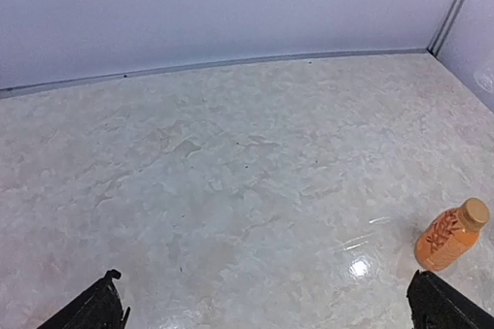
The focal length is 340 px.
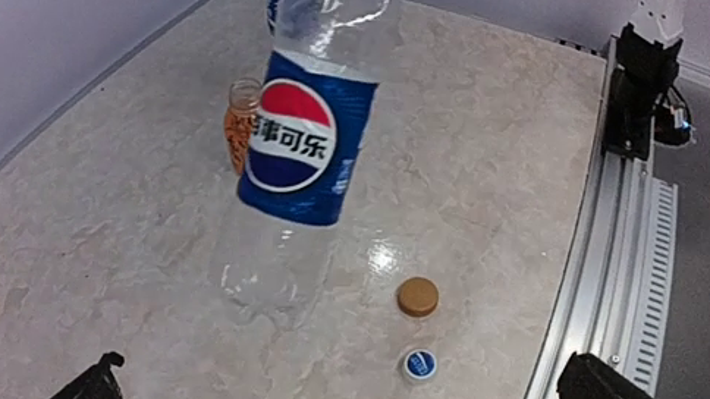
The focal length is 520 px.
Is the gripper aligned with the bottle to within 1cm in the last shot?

No.

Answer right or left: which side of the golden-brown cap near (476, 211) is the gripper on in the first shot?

Left.

